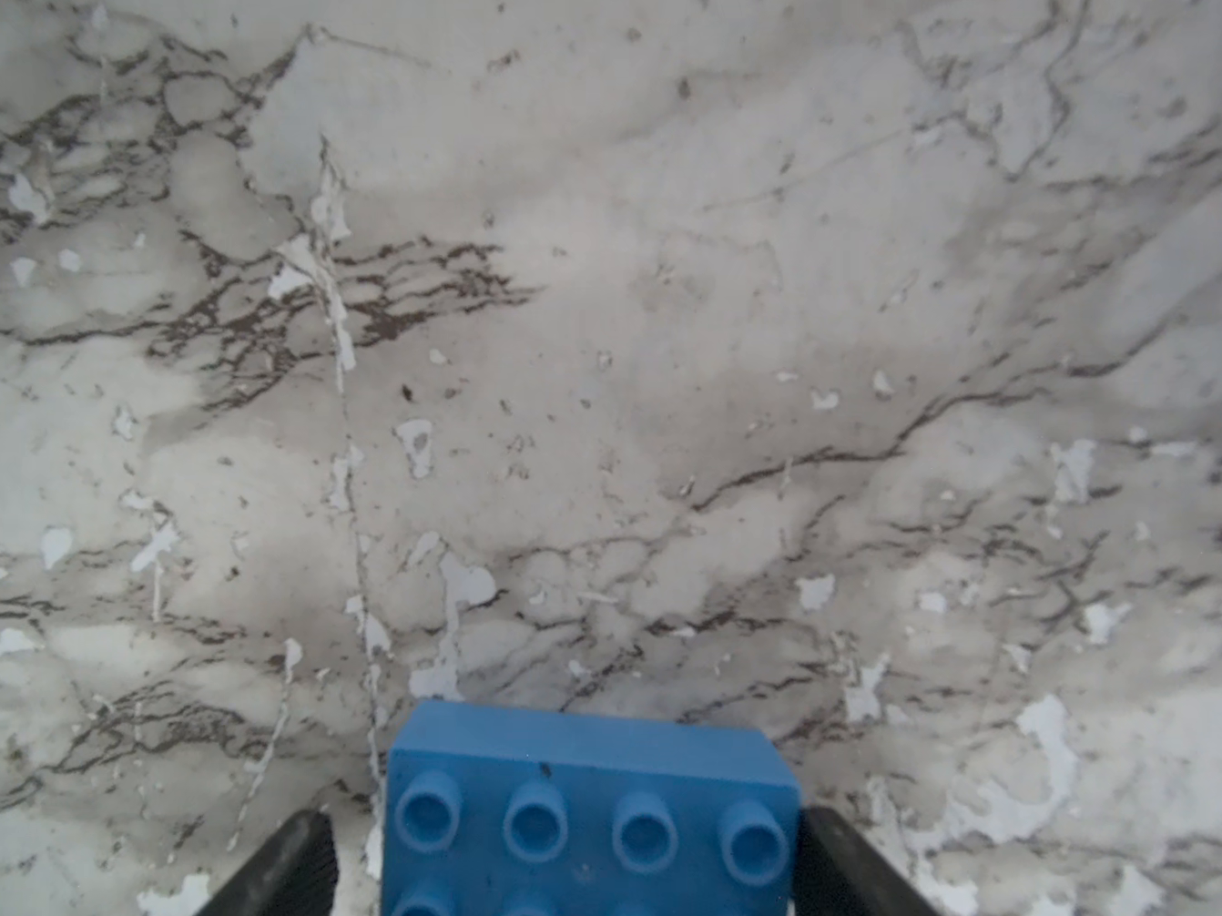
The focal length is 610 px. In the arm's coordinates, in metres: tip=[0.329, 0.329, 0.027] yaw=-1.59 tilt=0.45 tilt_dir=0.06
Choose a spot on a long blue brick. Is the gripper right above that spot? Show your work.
Long blue brick: pixel (591, 870)
Spot straight below the gripper: (550, 853)
Error right in the picture: about 0.006 m
Error up in the picture: about 0.000 m
Picture right, in the arm's axes = (cos(yaw), sin(yaw)) = (cos(-1.59), sin(-1.59)) = (-0.019, -1.000)
Picture up, in the arm's axes = (-sin(yaw), cos(yaw)) = (1.000, -0.019)
Move = error right * picture right + error up * picture up = 0.006 * (-0.019, -1.000) + 0.000 * (1.000, -0.019) = (0.000, -0.006) m
New position = tip + move = (0.329, 0.329) + (0.000, -0.006) = (0.329, 0.323) m
Distance to move = sqrt(0.000^2 + (-0.006)^2) = 0.006 m
Lined up (within 0.02 m)? 0.006 < 0.02, so yes
